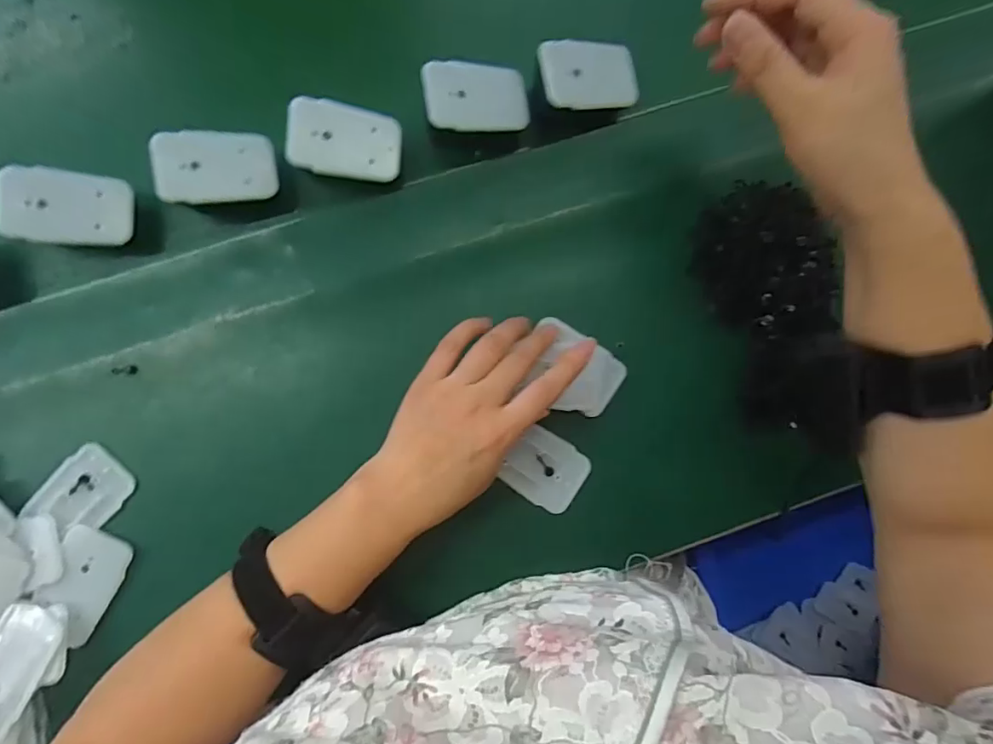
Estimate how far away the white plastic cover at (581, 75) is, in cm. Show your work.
Endpoints: (540, 76), (636, 76)
Physical size ≈ 6.3 cm
Size in pixels = 636 - 540 = 96 px
Focal length ≈ 530 px
Depth = focal length * physical size / size in pixels = 530 * 6.3 / 96 = 34.8 cm
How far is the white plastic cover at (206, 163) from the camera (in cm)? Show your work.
Endpoints: (152, 170), (276, 162)
Physical size ≈ 8.0 cm
Size in pixels = sqrt((276 - 152)^2 + (170 - 162)^2) = 124 px
Depth = focal length * physical size / size in pixels = 530 * 8.0 / 124 = 34.2 cm
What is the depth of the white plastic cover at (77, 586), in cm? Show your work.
Endpoints: (123, 540), (69, 648)
Physical size ≈ 7.7 cm
Size in pixels = sqrt((123 - 69)^2 + (648 - 540)^2) = 121 px
Depth = focal length * physical size / size in pixels = 530 * 7.7 / 121 = 33.7 cm
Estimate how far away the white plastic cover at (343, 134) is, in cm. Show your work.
Endpoints: (286, 131), (402, 146)
Physical size ≈ 7.5 cm
Size in pixels = sqrt((402 - 286)^2 + (146 - 131)^2) = 117 px
Depth = focal length * physical size / size in pixels = 530 * 7.5 / 117 = 34.0 cm
